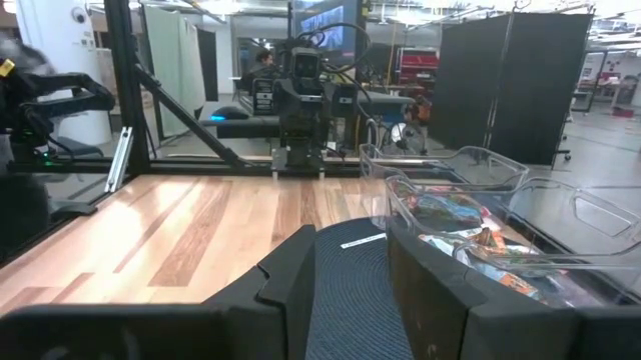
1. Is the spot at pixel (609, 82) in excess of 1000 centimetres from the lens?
No
